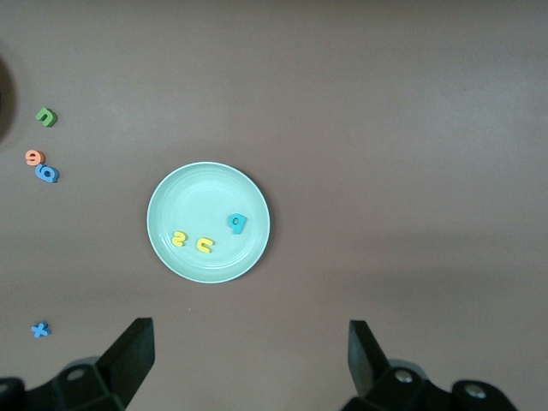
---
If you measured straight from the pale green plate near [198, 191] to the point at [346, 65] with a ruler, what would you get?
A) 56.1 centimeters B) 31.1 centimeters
B
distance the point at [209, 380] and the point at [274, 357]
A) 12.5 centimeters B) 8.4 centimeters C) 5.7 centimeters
A
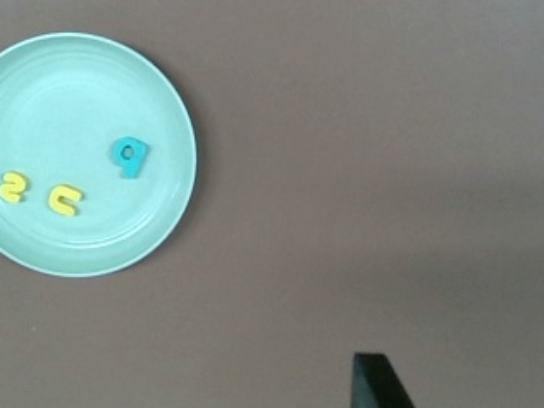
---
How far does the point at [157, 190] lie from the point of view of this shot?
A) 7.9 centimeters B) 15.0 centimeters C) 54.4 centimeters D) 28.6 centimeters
C
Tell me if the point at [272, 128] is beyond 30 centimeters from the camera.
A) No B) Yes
B
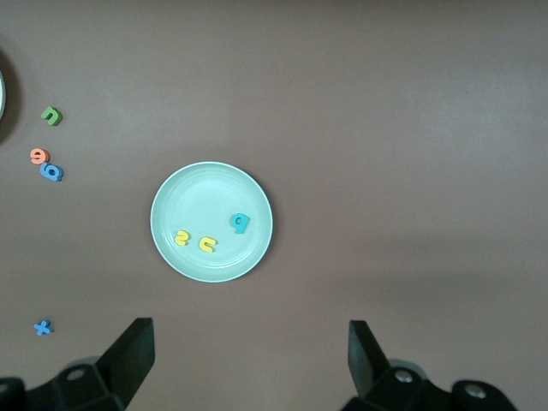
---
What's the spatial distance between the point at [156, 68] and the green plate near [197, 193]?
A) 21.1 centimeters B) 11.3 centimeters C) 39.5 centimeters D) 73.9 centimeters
A
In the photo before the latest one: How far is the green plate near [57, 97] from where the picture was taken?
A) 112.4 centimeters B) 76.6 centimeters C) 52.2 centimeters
C
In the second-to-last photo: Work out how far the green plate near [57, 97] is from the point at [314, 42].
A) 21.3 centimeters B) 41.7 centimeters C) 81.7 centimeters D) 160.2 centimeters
A
